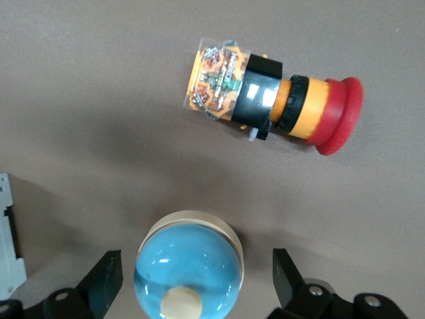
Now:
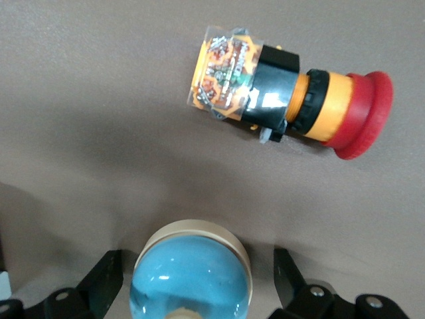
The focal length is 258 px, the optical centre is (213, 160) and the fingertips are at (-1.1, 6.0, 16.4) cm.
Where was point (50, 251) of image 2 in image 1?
[62, 240]
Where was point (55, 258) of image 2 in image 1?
[66, 247]
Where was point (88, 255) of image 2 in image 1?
[96, 243]
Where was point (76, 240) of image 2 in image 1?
[85, 230]
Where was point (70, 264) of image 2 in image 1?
[79, 252]
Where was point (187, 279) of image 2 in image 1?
[185, 263]
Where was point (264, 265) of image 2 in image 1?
[255, 252]
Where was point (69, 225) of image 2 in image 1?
[78, 216]
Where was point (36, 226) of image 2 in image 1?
[48, 218]
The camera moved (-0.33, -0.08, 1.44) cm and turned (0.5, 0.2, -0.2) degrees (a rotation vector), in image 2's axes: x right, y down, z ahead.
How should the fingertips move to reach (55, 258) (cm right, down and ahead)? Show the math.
Same point in image 1: (66, 247)
Lens distortion: small
Without the rotation = (66, 247) rotated by (-0.5, -0.2, 0.2) degrees = (64, 249)
Shift in x = 64 − 55 = 9 px, too small to triangulate
Depth ≈ 14.7 cm
Right of the camera ≈ -9.2 cm
Down from the camera ≈ 5.7 cm
From the fingertips = (right, down, depth) − fingertips = (-9.2, 5.7, 14.7) − (-1.1, 6.0, 16.4) = (-8.1, -0.3, -1.7) cm
If I closed now, would that point be between the fingertips? no
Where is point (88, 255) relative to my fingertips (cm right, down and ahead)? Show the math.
Same point in image 1: (96, 243)
Lens distortion: small
Without the rotation = (96, 243) rotated by (-0.5, -0.2, 0.2) degrees = (94, 245)
Shift in y = 245 − 255 = -10 px
Pixels from centre = 245 − 160 = 85 px
Depth = (focal length × move down − pixels from centre × move ahead) / shift = (258 × (-0.08) − 85 × 1.44) / (-10) = (-20.64 − 122.4) / (-10) = -143.04 / (-10) = 14.3 cm
Right of the camera = (x − centre x) × depth / focal length = (88 − 213) × 14.3 / 258 = -6.9 cm
Down from the camera = (y − centre y) × depth / focal length = (255 − 160) × 14.3 / 258 = 5.3 cm
From the fingertips = (right, down, depth) − fingertips = (-6.9, 5.3, 14.3) − (-1.1, 6.0, 16.4) = (-5.8, -0.7, -2.1) cm
If I closed now, would that point be between the fingertips? no
